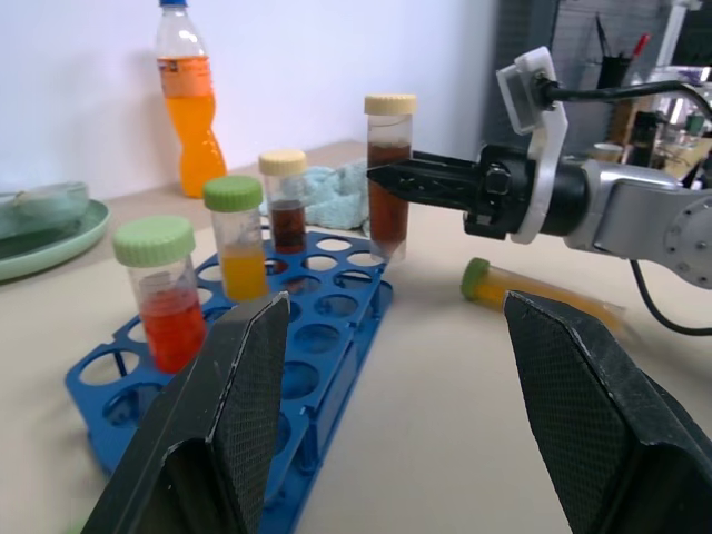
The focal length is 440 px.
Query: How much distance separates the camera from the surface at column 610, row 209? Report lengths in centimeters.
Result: 27.4 centimeters.
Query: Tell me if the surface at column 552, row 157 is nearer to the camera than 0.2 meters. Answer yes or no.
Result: No.
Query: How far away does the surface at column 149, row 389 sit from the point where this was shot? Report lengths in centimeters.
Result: 21.7 centimeters.
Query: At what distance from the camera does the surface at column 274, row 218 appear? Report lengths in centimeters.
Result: 32.7 centimeters.
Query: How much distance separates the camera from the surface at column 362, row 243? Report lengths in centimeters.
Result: 35.3 centimeters.
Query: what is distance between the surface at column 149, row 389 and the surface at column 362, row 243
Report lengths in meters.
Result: 0.192 meters.
